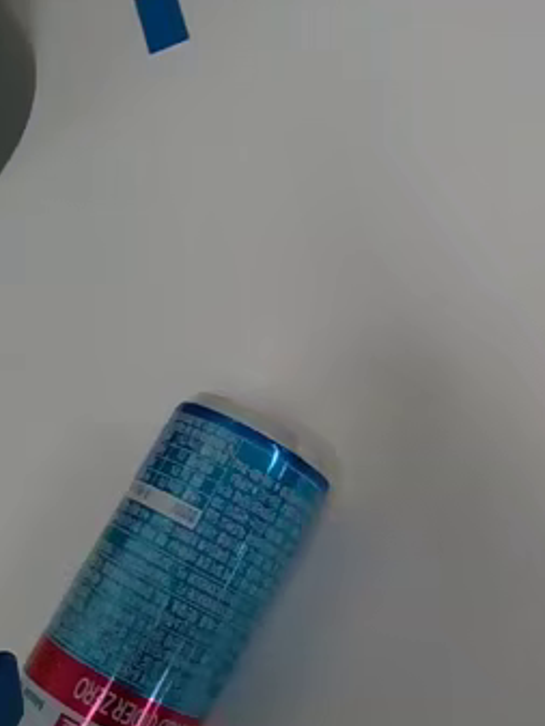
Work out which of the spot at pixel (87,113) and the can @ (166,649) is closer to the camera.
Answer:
The can @ (166,649)
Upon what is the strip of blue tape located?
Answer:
On the white surface
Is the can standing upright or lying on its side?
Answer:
The can is lying on its side.
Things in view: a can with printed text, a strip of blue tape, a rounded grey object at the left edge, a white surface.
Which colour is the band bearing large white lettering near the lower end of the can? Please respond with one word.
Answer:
Red
